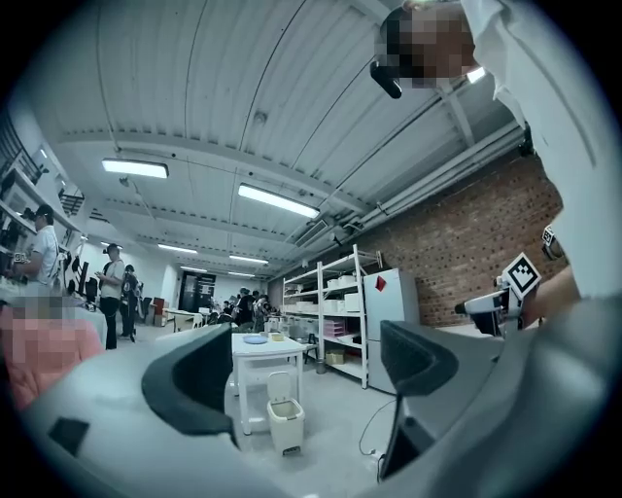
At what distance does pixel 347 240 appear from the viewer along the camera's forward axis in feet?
10.535

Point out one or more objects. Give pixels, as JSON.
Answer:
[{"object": "bin", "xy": [287, 427]}]

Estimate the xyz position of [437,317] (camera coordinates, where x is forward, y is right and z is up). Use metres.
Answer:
(1.500, 1.727, -0.883)

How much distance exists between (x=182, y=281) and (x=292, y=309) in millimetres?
4255

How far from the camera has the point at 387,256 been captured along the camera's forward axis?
2.378 meters

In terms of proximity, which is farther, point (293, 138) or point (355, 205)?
point (355, 205)

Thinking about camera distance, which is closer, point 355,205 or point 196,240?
point 355,205

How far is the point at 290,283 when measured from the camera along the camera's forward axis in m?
4.484

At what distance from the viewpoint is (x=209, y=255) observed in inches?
183.00

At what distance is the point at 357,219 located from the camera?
8.387 ft

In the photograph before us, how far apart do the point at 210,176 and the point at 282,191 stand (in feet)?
3.918

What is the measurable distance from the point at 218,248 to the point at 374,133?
5237 mm

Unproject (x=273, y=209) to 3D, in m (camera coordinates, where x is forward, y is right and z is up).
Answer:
(2.813, -0.710, 0.844)

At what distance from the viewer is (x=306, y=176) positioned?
2012mm

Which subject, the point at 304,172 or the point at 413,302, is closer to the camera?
the point at 413,302

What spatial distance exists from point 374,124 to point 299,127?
2.809 ft

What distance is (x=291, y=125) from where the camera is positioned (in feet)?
4.414

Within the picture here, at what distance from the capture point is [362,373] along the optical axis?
1.570 metres
